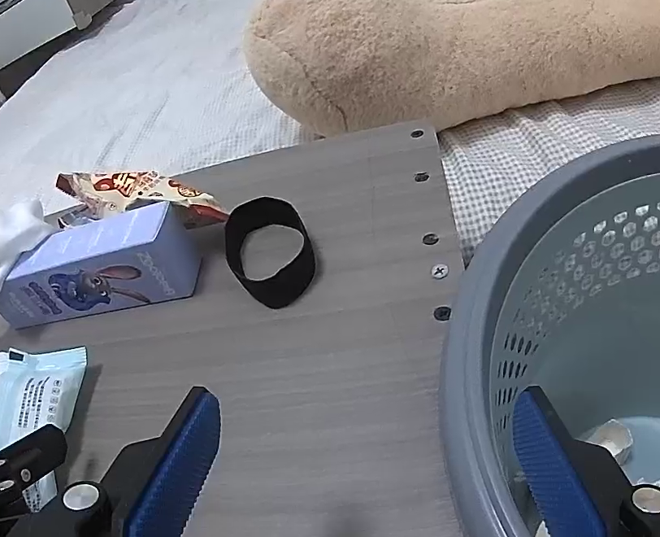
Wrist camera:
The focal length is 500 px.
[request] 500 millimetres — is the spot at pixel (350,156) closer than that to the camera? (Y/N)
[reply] Y.
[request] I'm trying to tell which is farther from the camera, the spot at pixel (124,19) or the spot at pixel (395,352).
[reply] spot at pixel (124,19)
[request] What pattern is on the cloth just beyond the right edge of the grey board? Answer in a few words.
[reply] Small grey and white checks
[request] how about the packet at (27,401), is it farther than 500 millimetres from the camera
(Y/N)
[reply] N.
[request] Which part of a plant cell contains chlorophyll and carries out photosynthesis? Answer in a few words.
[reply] The chloroplast
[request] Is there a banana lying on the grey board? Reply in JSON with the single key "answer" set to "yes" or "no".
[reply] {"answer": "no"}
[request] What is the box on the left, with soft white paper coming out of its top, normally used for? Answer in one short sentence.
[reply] It is used to hold and dispense tissues.
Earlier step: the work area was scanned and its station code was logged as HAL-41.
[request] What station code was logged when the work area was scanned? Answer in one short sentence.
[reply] The station code logged was HAL-41.
